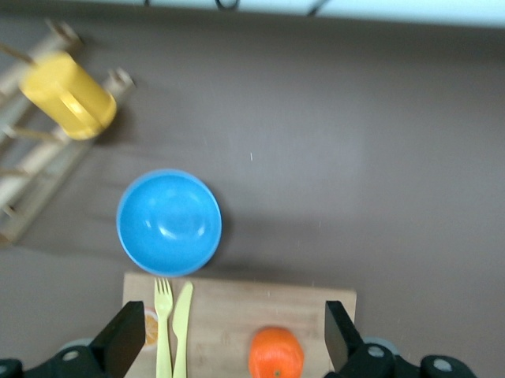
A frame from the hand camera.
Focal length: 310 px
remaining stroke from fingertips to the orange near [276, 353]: 20.5 cm
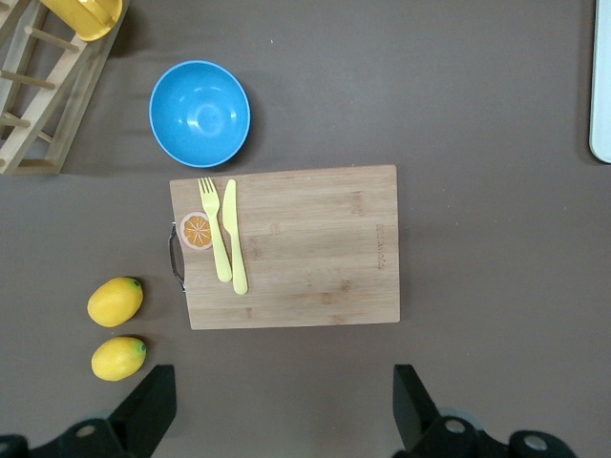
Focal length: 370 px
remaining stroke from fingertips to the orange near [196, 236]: 39.5 cm
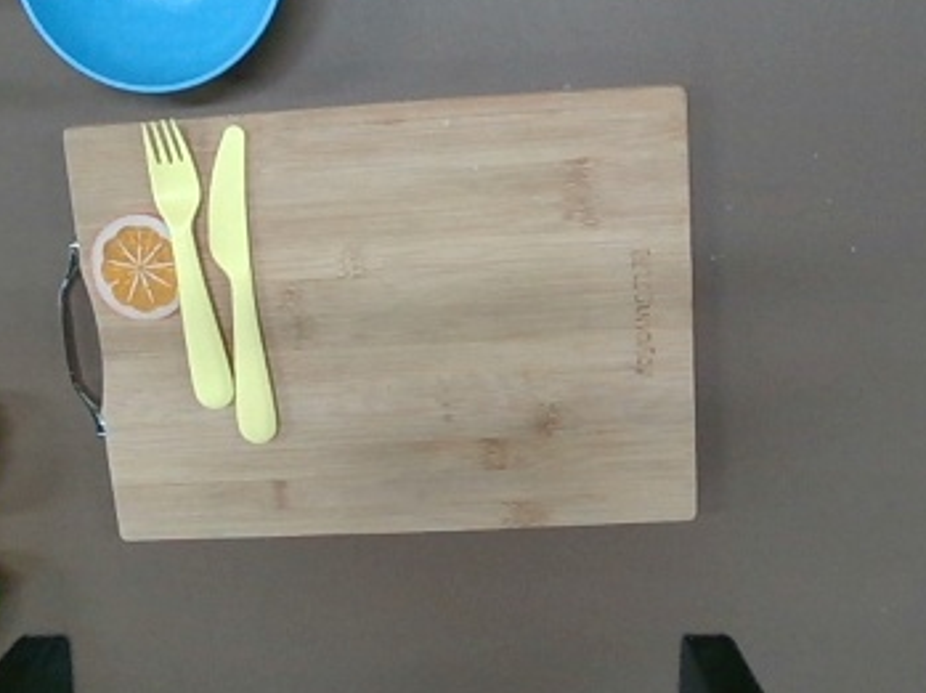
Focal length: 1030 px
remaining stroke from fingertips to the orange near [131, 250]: 39.9 cm
